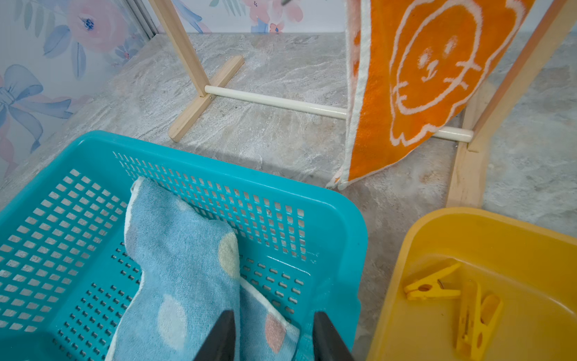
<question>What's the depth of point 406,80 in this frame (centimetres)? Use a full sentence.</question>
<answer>Point 406,80 lies at roughly 22.2 centimetres from the camera.</answer>
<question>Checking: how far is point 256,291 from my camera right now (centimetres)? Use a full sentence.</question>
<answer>Measured from the camera, point 256,291 is 24.0 centimetres away.</answer>
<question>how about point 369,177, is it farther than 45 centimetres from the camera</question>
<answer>No.</answer>
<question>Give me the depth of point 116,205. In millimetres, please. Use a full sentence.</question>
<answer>Point 116,205 appears at a camera distance of 320 millimetres.</answer>
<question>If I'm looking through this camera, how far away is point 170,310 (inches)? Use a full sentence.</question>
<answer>The z-distance from the camera to point 170,310 is 7.9 inches.</answer>
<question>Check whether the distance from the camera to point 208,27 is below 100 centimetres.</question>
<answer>Yes.</answer>
